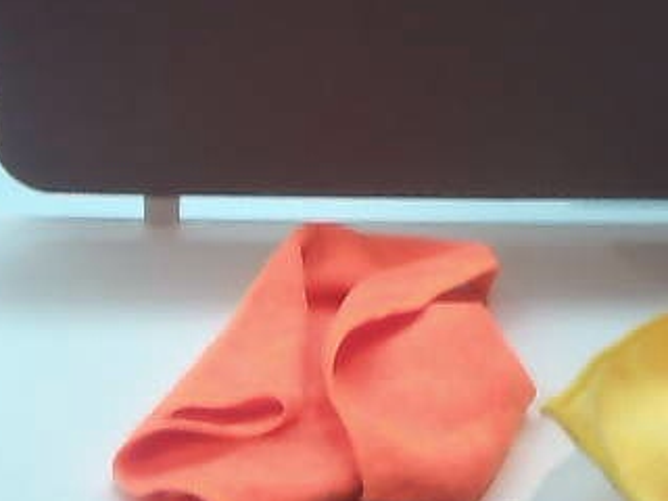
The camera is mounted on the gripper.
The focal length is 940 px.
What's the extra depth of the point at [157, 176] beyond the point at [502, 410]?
0.198 m
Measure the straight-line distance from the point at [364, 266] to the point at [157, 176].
0.158 m
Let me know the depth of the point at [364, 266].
0.529 m
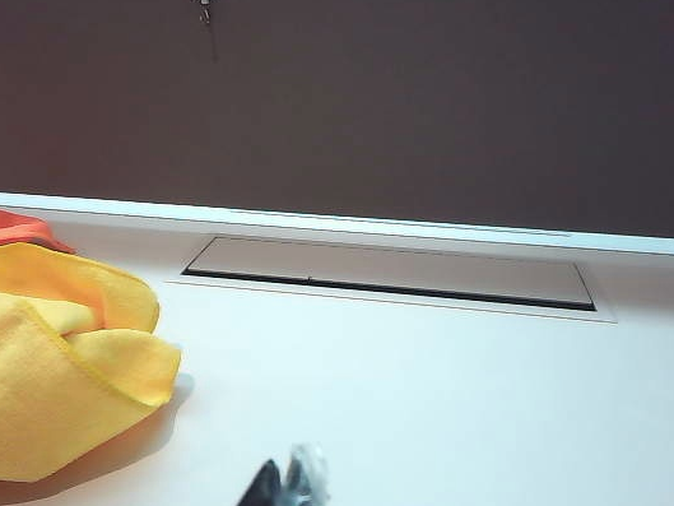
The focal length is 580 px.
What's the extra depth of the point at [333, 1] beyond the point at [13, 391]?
0.242 m
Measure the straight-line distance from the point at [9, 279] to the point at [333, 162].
0.318 m
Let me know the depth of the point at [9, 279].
0.416 m
